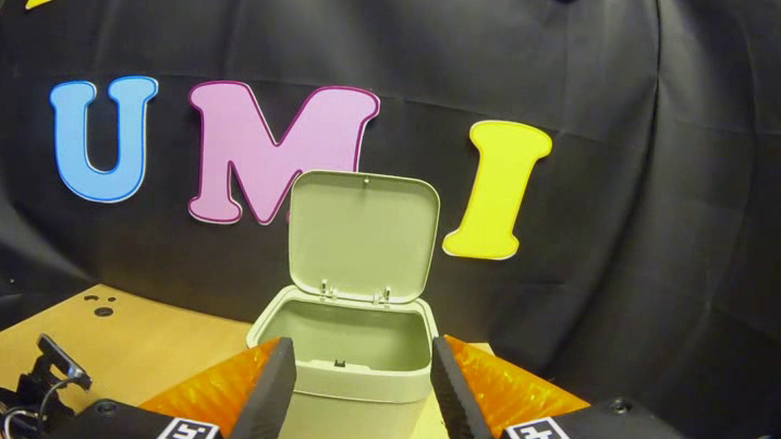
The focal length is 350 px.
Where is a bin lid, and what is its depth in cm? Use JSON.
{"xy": [361, 233], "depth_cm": 45.3}
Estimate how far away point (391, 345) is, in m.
0.505
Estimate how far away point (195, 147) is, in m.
0.592
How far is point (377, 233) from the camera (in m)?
0.450
